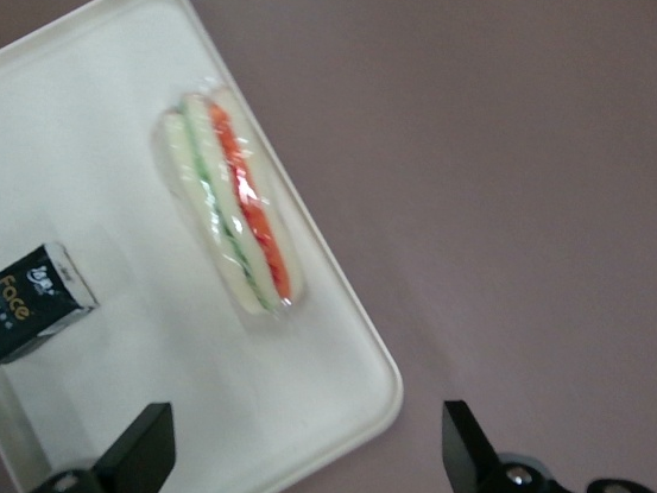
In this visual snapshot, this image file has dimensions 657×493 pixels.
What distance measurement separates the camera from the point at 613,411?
320mm

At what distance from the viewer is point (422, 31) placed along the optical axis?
352mm

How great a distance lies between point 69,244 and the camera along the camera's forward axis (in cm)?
34.0

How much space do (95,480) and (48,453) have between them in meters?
0.287

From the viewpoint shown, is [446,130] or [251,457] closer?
[251,457]

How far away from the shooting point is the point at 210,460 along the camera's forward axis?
0.322 metres

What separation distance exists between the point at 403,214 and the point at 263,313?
0.125 m

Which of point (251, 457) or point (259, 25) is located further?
point (259, 25)

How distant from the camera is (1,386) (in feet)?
1.082

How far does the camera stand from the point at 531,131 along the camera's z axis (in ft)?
1.122

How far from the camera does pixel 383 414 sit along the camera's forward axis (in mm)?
320

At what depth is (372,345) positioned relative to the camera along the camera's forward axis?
32.6cm

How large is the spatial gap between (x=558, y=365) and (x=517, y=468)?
0.869 ft

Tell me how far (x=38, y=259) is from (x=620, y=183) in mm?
420

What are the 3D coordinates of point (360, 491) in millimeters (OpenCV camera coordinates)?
(23, 173, 320)

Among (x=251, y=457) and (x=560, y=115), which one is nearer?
(x=251, y=457)

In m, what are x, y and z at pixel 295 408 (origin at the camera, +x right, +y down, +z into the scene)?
(-0.023, 0.114, 0.324)

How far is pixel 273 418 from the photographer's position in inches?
12.73

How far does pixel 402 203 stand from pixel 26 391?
0.993 feet

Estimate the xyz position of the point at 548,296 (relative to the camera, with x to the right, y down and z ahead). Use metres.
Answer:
(0.161, 0.037, 0.330)

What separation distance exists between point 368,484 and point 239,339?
13.8 cm
